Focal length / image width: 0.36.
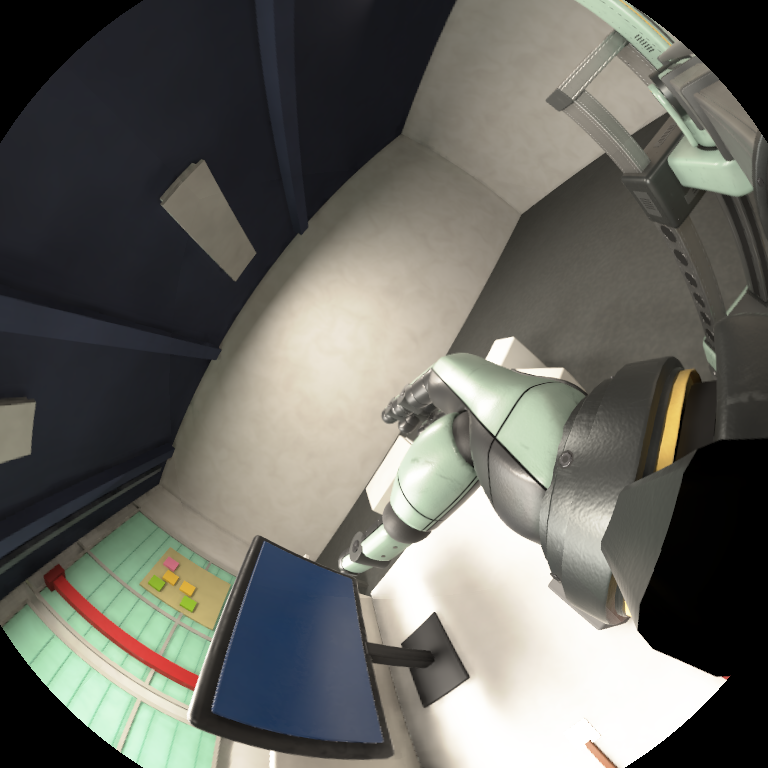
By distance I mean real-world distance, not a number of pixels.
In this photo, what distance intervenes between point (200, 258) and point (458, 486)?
303.0 centimetres

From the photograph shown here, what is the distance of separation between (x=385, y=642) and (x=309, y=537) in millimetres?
4058

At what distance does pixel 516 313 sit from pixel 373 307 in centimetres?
218.0

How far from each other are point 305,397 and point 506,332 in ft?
9.640

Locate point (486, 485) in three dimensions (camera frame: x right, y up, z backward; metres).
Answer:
(0.029, -0.029, -0.071)

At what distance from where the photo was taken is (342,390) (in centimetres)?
411.6

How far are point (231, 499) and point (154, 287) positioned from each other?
3538mm

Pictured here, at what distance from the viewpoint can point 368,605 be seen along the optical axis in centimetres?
82.7

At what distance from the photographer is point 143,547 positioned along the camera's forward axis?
2.110 metres

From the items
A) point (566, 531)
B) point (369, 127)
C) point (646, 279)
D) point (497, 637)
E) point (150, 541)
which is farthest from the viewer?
point (369, 127)

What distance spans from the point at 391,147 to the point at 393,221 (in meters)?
2.016

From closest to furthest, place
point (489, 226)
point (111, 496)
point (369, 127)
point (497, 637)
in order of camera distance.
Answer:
1. point (497, 637)
2. point (111, 496)
3. point (369, 127)
4. point (489, 226)

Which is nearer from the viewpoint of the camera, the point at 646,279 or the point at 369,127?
the point at 646,279

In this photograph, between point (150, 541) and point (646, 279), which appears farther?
point (150, 541)

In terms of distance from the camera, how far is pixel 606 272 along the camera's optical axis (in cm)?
163.6

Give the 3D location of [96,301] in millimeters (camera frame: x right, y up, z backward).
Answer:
(-2051, 589, -1101)

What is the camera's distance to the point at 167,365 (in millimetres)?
2538

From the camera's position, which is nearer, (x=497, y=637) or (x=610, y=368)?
(x=497, y=637)

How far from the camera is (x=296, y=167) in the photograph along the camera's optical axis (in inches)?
86.69

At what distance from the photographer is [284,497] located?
13.060 ft

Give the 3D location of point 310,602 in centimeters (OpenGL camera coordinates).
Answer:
(-17.7, -52.7, -49.5)

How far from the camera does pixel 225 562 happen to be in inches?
121.81

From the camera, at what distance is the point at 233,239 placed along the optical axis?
2255 millimetres
